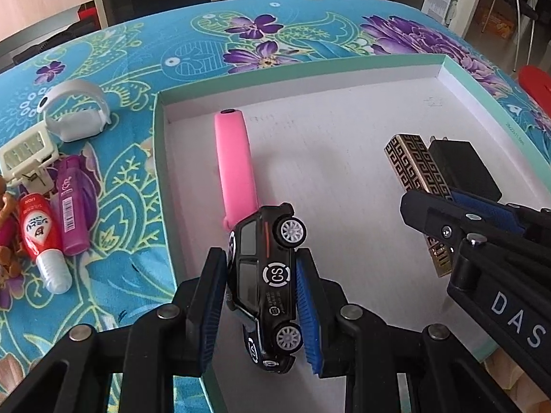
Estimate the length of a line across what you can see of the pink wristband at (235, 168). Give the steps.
Physical size ≈ 1.5 cm
Endpoints: (219, 171), (252, 167)
Size in pixels = √((252 - 219)² + (171 - 167)²) = 33 px
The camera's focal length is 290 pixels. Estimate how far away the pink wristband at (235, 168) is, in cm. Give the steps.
Distance = focal length · physical size / size in pixels = 290 · 1.5 / 33 = 13.2 cm
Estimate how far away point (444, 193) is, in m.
0.13
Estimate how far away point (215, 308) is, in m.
0.09
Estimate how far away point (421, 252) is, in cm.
15.3
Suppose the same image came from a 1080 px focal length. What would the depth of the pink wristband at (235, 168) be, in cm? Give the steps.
Distance = focal length · physical size / size in pixels = 1080 · 1.5 / 33 = 49.1 cm
